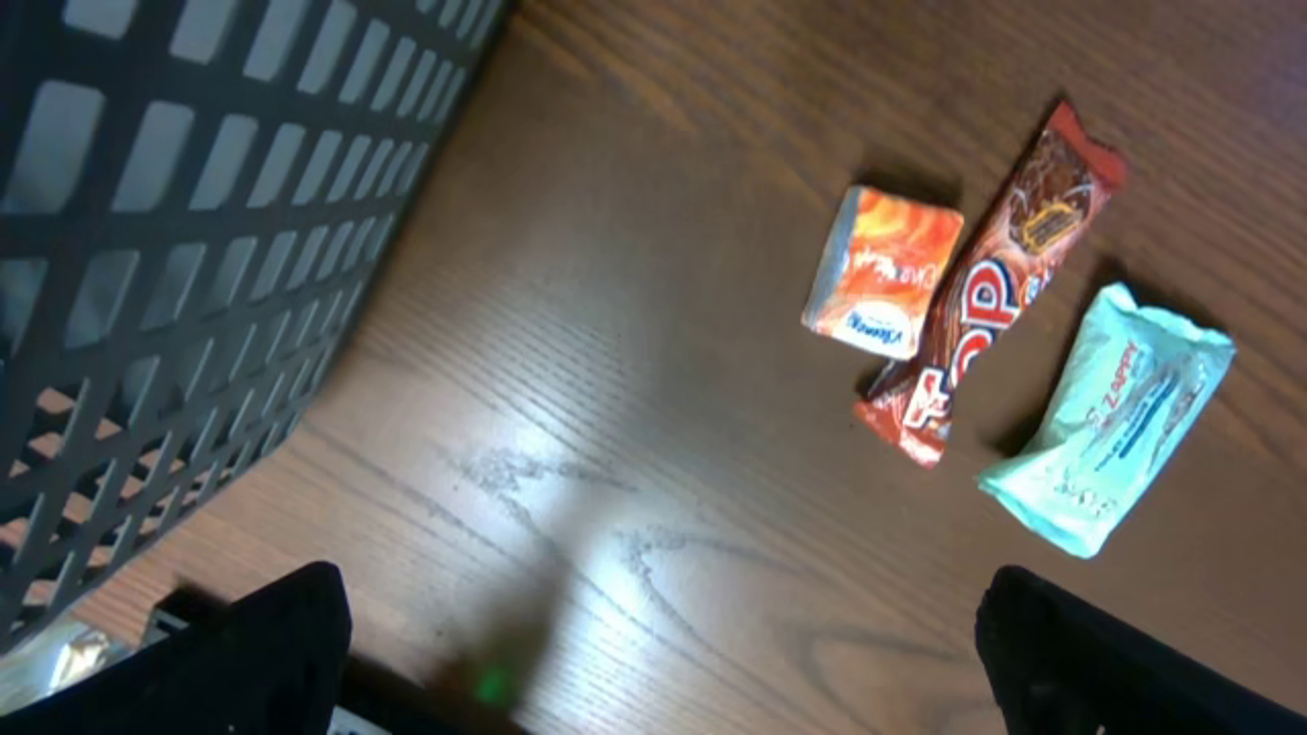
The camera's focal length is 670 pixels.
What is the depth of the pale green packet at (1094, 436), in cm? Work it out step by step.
Actual size ~ 12.5 cm
Endpoints: (1033, 530), (1174, 315)
Size in pixels = sqrt((1174 - 1033)**2 + (530 - 315)**2) = 257 px
Distance from the camera = focal length * actual size / size in pixels = 670 * 12.5 / 257 = 32.6 cm
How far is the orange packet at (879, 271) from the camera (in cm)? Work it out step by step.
Actual size ~ 7.2 cm
Endpoints: (853, 346), (906, 200)
Size in pixels = sqrt((906 - 853)**2 + (346 - 200)**2) = 155 px
Distance from the camera = focal length * actual size / size in pixels = 670 * 7.2 / 155 = 31.1 cm
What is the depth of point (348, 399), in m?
0.381
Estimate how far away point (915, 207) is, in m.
0.308
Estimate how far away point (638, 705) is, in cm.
41.2
